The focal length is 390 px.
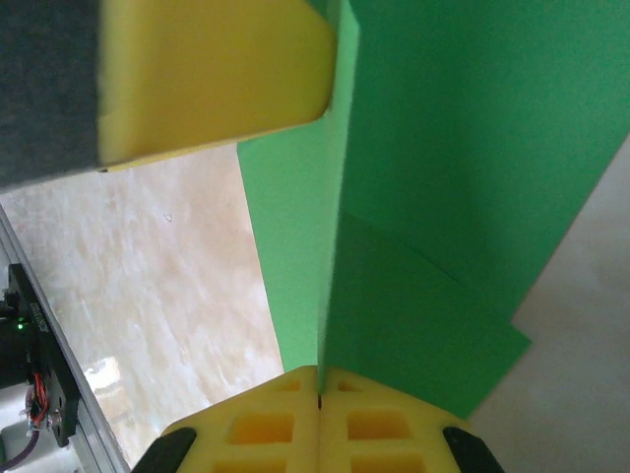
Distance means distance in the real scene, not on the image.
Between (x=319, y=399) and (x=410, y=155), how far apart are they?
5.6 cm

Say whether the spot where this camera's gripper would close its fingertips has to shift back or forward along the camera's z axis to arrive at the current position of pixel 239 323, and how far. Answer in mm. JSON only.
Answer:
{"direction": "forward", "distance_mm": 53}

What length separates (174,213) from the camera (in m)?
0.17

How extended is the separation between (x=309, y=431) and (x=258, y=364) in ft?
0.27

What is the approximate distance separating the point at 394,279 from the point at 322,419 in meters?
0.04

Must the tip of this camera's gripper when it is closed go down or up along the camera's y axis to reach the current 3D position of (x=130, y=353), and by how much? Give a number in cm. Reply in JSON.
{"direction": "down", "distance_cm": 3.0}

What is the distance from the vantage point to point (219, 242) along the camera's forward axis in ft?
0.49

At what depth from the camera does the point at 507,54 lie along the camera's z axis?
7.3 cm

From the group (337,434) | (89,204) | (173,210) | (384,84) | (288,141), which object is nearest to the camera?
(337,434)

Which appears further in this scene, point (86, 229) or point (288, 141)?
point (86, 229)

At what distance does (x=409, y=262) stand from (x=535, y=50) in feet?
0.16

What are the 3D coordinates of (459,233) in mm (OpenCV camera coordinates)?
(31, -2, 84)

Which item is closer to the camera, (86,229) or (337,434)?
(337,434)

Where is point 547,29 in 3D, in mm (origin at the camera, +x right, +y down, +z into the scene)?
(42, -38, 69)

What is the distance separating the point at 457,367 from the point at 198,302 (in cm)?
11.3

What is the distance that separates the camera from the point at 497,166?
77mm

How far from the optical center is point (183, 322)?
0.18 m

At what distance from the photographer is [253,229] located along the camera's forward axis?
0.444ft

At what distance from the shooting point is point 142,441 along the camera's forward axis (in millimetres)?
224

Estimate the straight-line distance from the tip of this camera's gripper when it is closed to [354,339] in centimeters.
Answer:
1.7

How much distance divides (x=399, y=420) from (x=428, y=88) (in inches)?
2.63

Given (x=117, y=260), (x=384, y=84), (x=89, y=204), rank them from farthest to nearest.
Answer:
(x=89, y=204) → (x=117, y=260) → (x=384, y=84)

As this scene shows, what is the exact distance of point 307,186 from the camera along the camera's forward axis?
11.5 cm

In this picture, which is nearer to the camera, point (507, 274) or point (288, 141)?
point (507, 274)

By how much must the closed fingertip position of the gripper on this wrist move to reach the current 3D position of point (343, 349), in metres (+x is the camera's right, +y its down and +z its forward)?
(0.007, -0.006, 0.011)

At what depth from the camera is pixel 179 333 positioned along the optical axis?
180mm

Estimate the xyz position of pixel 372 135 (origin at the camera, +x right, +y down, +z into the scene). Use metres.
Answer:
(0.013, -0.025, 0.091)
